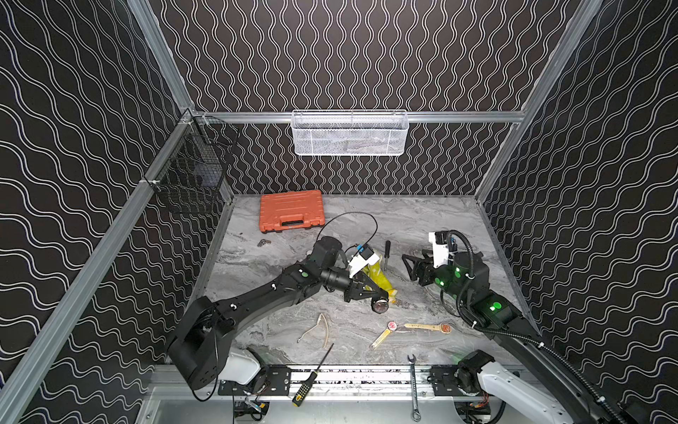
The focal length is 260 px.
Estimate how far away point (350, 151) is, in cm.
92.9
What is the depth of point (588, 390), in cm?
42.6
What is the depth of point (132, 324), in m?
0.70
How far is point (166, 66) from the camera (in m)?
0.81
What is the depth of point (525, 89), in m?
0.89
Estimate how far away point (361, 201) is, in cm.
122.4
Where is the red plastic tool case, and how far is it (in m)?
(303, 210), 1.127 m
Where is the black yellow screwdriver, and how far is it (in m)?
(302, 393), 0.722 m
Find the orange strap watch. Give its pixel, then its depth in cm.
(447, 329), 84.5 cm
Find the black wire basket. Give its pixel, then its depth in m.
(188, 175), 0.960 m
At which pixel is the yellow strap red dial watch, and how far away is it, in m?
(392, 326), 0.857 m
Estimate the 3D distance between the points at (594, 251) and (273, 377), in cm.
93.4
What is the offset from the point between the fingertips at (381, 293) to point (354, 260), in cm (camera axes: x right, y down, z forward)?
-7.7, -9.6, -3.4
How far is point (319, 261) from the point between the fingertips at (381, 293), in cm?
20.7
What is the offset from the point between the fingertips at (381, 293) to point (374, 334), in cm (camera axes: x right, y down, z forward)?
-0.2, 16.4, 13.1
